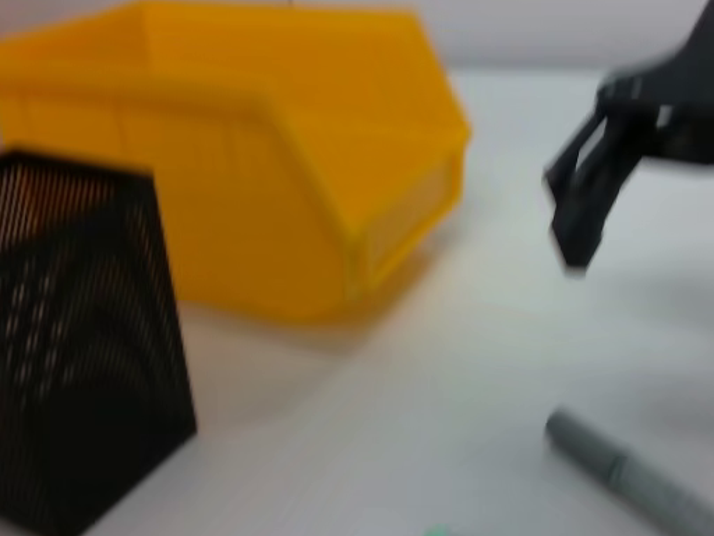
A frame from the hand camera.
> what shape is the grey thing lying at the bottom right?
long thin cylinder
> How far away does the spot @ <237, 152> sit from the point where this was shot (centimeters)? Roughly is fine.
37
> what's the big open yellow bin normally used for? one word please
storage
> Please give distance of the spot at pixel <410, 105> from the spot @ <237, 152>. Answer in centimeters. Roughly is fine.
13
> Of the pen holder @ <42, 348> and the spot at pixel <700, 462>, which has the smaller depth?
pen holder @ <42, 348>
> The spot at pixel <470, 154> closer than the spot @ <684, 508>? Answer yes or no.
No
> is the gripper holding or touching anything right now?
no, the gripper isn't holding or touching anything.
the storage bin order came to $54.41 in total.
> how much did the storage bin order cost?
$54.41
